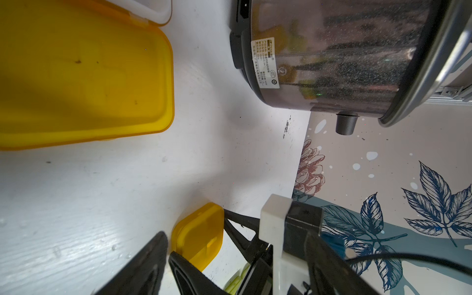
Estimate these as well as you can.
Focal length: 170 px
**How far forward of the tool tip is the open yellow pillbox located at (x=76, y=71), along the tool axis?
1. 2cm 2. 4cm**
2.

**Is the open yellow pillbox located at (x=76, y=71) leftward or rightward of the gripper?
1. left 2. right**
1.

**What up/down adjustment of the end effector, in its own frame, centers it on the open yellow pillbox located at (x=76, y=71)?
1. up by 8cm 2. down by 8cm**
1.

